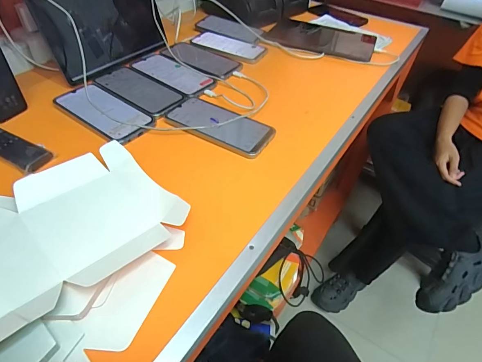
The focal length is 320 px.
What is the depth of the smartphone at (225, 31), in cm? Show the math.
Opposite edges: (196, 23), (258, 39)
Real span across the view ≈ 16.0 cm
Apparent span = √((258 − 196)² + (39 − 23)²) = 64 px
Depth = focal length × real span ÷ apparent span = 320 × 16.0 ÷ 64 = 80.0 cm
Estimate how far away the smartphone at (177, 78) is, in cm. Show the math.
Opposite edges: (139, 60), (203, 90)
Real span across the view ≈ 13.8 cm
Apparent span = √((203 − 139)² + (90 − 60)²) = 71 px
Depth = focal length × real span ÷ apparent span = 320 × 13.8 ÷ 71 = 62.2 cm
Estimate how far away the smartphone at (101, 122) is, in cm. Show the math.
Opposite edges: (53, 100), (153, 122)
Real span across the view ≈ 16.6 cm
Apparent span = √((153 − 53)² + (122 − 100)²) = 102 px
Depth = focal length × real span ÷ apparent span = 320 × 16.6 ÷ 102 = 52.1 cm
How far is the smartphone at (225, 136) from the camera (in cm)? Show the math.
Opposite edges: (174, 108), (266, 145)
Real span across the view ≈ 15.8 cm
Apparent span = √((266 − 174)² + (145 − 108)²) = 99 px
Depth = focal length × real span ÷ apparent span = 320 × 15.8 ÷ 99 = 51.1 cm
